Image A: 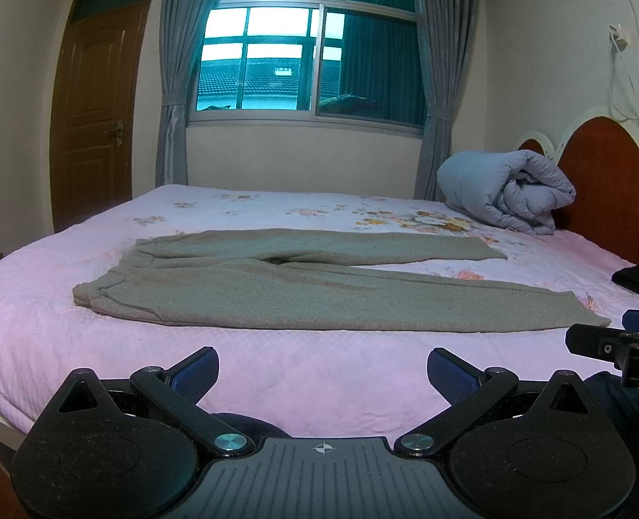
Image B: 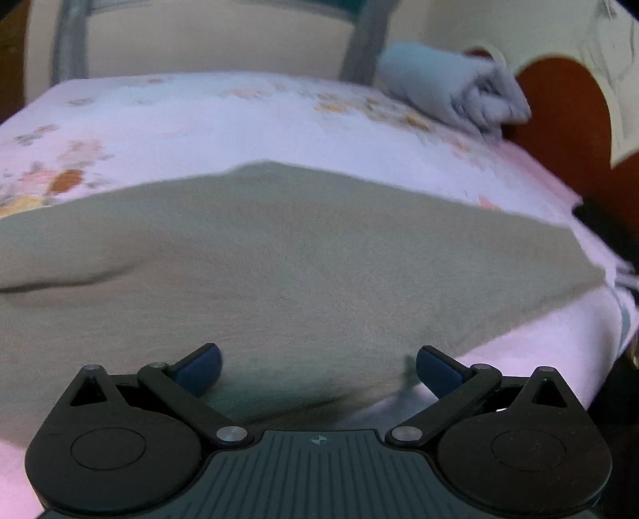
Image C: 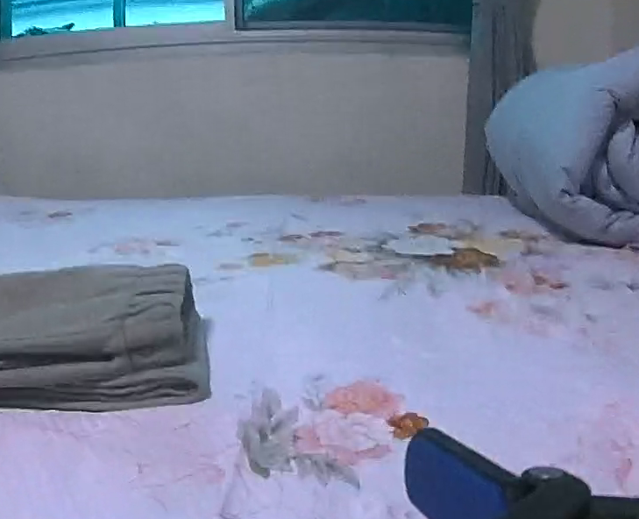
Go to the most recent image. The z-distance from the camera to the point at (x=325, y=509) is 34 centimeters.
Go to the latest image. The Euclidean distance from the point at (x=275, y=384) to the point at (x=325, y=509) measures 16 centimeters.
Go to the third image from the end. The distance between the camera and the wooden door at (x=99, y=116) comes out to 164 centimeters.
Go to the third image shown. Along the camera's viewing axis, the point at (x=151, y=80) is 187 centimeters out.
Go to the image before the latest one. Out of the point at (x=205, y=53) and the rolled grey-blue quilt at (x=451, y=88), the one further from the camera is the point at (x=205, y=53).
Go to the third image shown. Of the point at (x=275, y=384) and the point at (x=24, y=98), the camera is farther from the point at (x=24, y=98).
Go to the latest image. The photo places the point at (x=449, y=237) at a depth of 103 centimeters.
